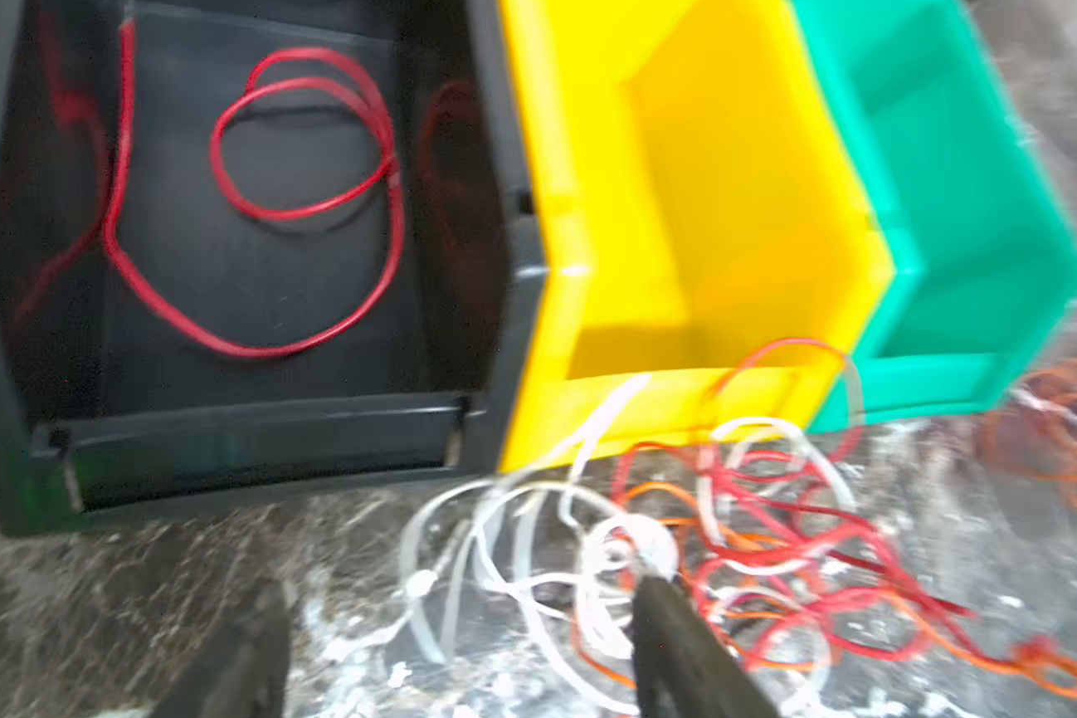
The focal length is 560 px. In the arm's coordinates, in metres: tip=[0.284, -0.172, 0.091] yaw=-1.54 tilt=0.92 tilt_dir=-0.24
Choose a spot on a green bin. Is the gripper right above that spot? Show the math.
Green bin: at (983, 242)
Going straight down, the gripper lands at: (368, 585)
Gap right in the image: about 0.254 m
Gap up in the image: about 0.123 m
Image right, in the arm's axes = (cos(yaw), sin(yaw)) = (cos(-1.54), sin(-1.54)) = (0.031, -1.000)
Image up, in the arm's axes = (-sin(yaw), cos(yaw)) = (1.000, 0.031)
Move = gap right * image right + gap up * image up = 0.254 * (0.031, -1.000) + 0.123 * (1.000, 0.031) = (0.131, -0.250) m
Goal = tip + move = (0.284, -0.172) + (0.131, -0.250) = (0.415, -0.422) m
Length of the move = sqrt(0.131^2 + (-0.250)^2) = 0.282 m
Lined up (within 0.02 m)? 0.282 >= 0.02, so no
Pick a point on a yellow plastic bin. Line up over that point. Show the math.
Yellow plastic bin: at (712, 236)
Going straight down, the gripper lands at: (368, 585)
Gap right in the image: about 0.130 m
Gap up in the image: about 0.119 m
Image right, in the arm's axes = (cos(yaw), sin(yaw)) = (cos(-1.54), sin(-1.54)) = (0.031, -1.000)
Image up, in the arm's axes = (-sin(yaw), cos(yaw)) = (1.000, 0.031)
Move = gap right * image right + gap up * image up = 0.130 * (0.031, -1.000) + 0.119 * (1.000, 0.031) = (0.123, -0.126) m
Goal = tip + move = (0.284, -0.172) + (0.123, -0.126) = (0.407, -0.298) m
Length of the move = sqrt(0.123^2 + (-0.126)^2) = 0.176 m
Lined up before the move (within 0.02 m)? 0.176 >= 0.02, so no
